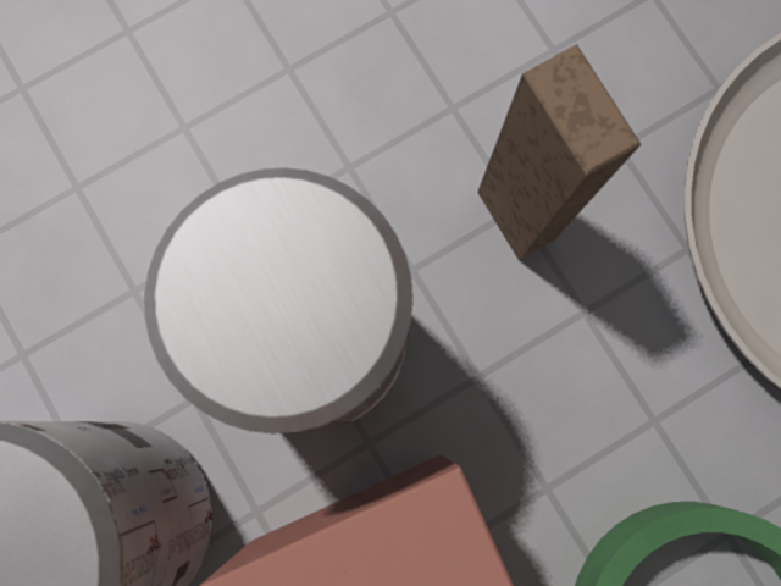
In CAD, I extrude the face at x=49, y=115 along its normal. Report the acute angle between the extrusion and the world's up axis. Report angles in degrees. 0
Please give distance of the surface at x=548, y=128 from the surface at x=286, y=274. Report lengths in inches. 3
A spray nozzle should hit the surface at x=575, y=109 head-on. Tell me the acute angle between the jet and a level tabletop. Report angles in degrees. 90
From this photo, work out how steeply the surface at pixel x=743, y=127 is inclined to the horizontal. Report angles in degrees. 0
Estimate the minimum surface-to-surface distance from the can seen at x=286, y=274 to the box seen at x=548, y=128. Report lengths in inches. 2
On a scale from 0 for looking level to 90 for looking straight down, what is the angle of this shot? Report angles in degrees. 81
